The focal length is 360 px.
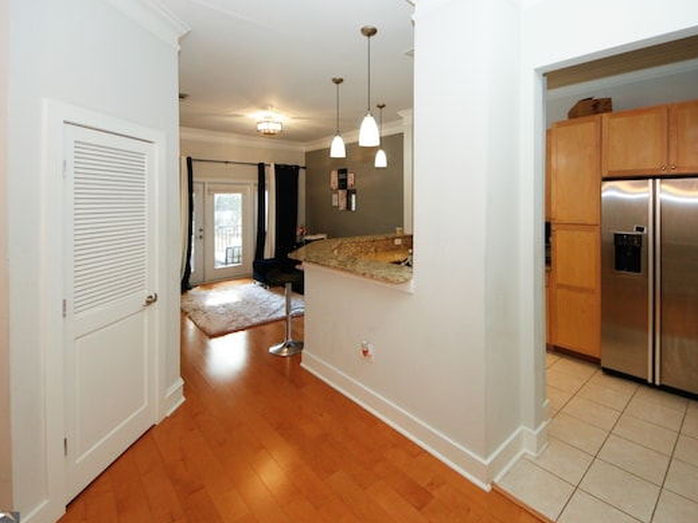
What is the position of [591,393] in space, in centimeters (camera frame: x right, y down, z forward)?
(195, 106, 285)

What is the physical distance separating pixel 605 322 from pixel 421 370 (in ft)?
6.42

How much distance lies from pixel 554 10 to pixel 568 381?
276 centimetres

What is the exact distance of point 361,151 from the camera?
6.43 m

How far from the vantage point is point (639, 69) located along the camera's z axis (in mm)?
3172

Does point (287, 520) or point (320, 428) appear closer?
point (287, 520)

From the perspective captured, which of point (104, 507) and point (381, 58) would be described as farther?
point (381, 58)

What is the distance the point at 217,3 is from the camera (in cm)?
232

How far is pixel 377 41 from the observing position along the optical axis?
2838 mm

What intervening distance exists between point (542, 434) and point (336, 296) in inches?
67.2

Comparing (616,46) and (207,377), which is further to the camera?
(207,377)

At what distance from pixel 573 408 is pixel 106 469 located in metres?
3.10

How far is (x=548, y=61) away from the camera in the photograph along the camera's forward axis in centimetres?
193

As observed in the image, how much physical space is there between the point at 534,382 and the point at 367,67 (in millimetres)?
3026

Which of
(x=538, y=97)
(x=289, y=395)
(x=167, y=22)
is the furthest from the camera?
(x=289, y=395)

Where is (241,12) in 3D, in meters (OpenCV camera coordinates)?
(-0.72, -1.67, 2.44)

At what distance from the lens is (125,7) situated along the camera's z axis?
2.13 meters

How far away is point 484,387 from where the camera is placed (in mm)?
1925

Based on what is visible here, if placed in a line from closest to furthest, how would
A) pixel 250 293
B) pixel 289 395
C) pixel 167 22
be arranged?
pixel 167 22, pixel 289 395, pixel 250 293

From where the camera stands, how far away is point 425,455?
2219 millimetres

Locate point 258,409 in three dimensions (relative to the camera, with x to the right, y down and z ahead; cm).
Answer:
(-67, 111, 278)

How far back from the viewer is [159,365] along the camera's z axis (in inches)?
100

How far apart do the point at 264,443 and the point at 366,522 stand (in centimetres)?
88
